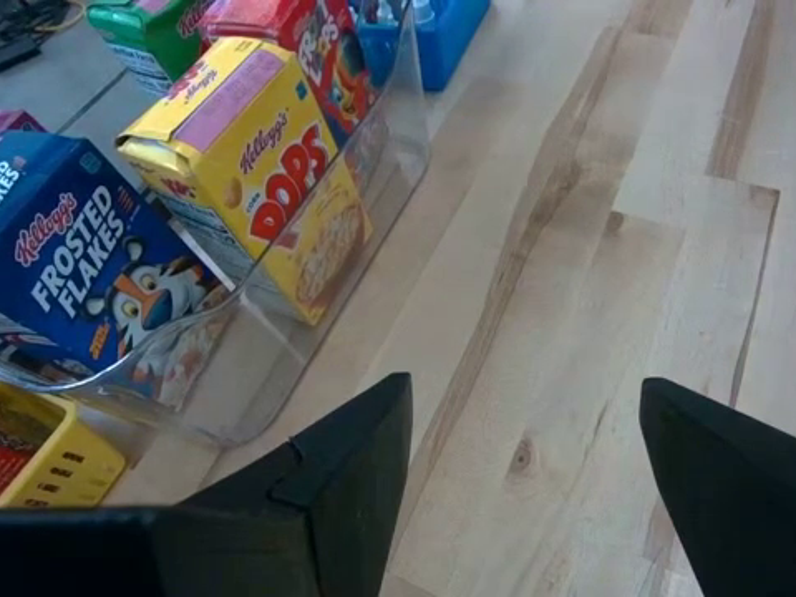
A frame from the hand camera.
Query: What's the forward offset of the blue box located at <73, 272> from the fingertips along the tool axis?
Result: ~10.7 centimeters
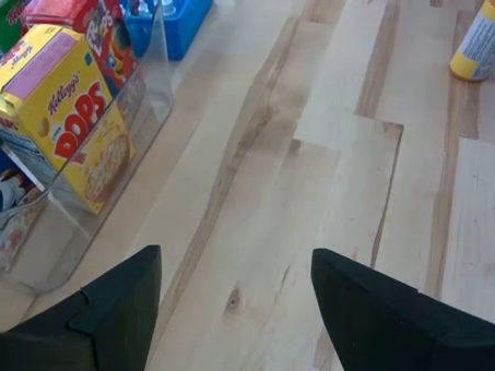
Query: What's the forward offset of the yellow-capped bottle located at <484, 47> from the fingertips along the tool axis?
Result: ~22.8 centimeters
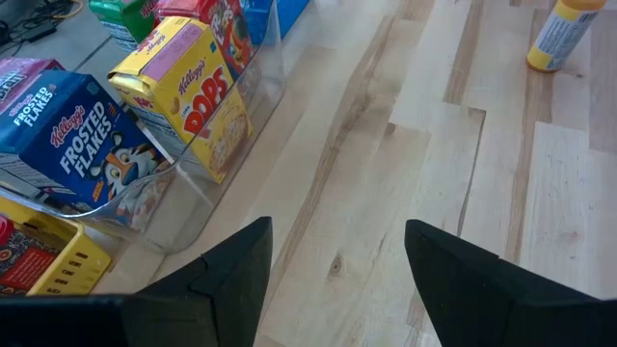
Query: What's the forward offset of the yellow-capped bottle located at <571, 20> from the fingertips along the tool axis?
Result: ~21.9 centimeters
